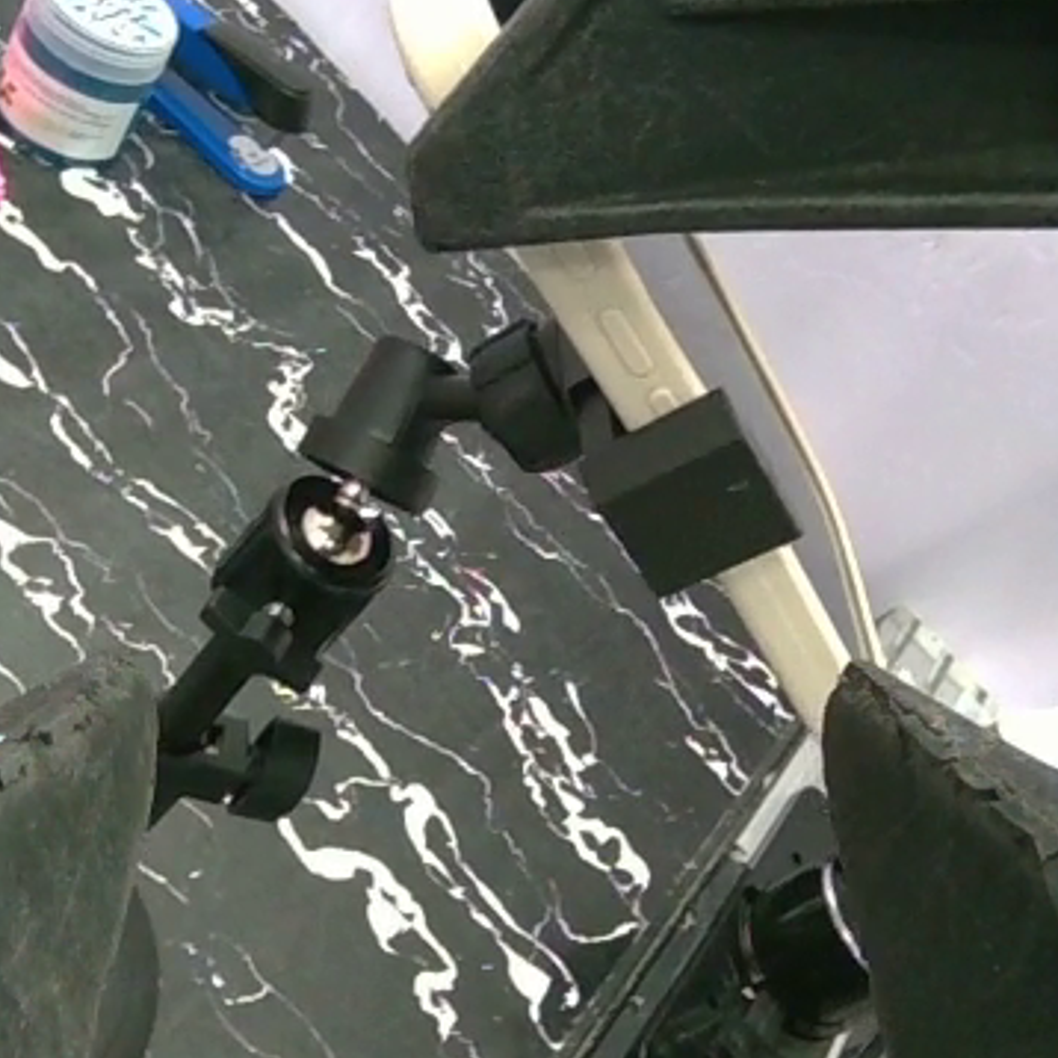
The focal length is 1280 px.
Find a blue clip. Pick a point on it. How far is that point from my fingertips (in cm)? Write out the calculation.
Where the fingertips would meet: at (485, 685), depth ≈ 14.9 cm
Blue clip: at (229, 78), depth ≈ 63.5 cm
Ahead = object depth − fingertip depth = 63.5 − 14.9 = 48.6 cm
Right of the fingertips ≈ -13.5 cm
Down from the fingertips ≈ -24.4 cm
Straight-line distance = √(ahead² + right² + down²) = √(48.6² + (-13.5)² + (-24.4)²) = 56.0 cm
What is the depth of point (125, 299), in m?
0.57
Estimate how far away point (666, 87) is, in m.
0.13
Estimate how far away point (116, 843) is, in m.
0.13
